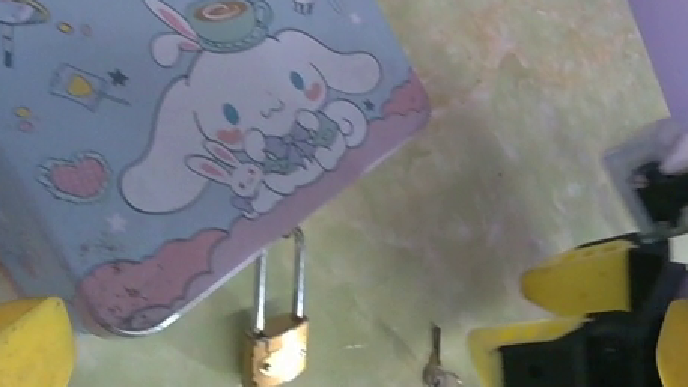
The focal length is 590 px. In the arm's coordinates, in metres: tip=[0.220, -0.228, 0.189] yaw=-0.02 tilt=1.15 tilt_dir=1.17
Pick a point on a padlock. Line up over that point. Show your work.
Padlock: pixel (274, 348)
Spot straight below the gripper: (134, 344)
Error right in the image ~ 0.080 m
Error up in the image ~ 0.010 m
Image right, in the arm's axes = (cos(yaw), sin(yaw)) = (cos(-0.02), sin(-0.02)) = (1.000, -0.020)
Image up, in the arm's axes = (-sin(yaw), cos(yaw)) = (0.020, 1.000)
Move = error right * image right + error up * image up = 0.080 * (1.000, -0.020) + 0.010 * (0.020, 1.000) = (0.080, 0.008) m
Goal = tip + move = (0.220, -0.228) + (0.080, 0.008) = (0.300, -0.220) m
Distance to move = sqrt(0.080**2 + 0.008**2) = 0.080 m
Lined up to begin with (within 0.02 m)? 0.080 >= 0.02, so no
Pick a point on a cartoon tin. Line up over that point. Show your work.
Cartoon tin: pixel (161, 107)
Spot straight below the gripper: (134, 344)
Error right in the image ~ -0.005 m (measured parallel to the ground, though from here the point appears right of the landing spot)
Error up in the image ~ 0.072 m
Image right, in the arm's axes = (cos(yaw), sin(yaw)) = (cos(-0.02), sin(-0.02)) = (1.000, -0.020)
Image up, in the arm's axes = (-sin(yaw), cos(yaw)) = (0.020, 1.000)
Move = error right * image right + error up * image up = -0.005 * (1.000, -0.020) + 0.072 * (0.020, 1.000) = (-0.004, 0.072) m
Goal = tip + move = (0.220, -0.228) + (-0.004, 0.072) = (0.216, -0.156) m
Distance to move = sqrt((-0.004)**2 + 0.072**2) = 0.072 m
Lined up to begin with (within 0.02 m)? 0.072 >= 0.02, so no
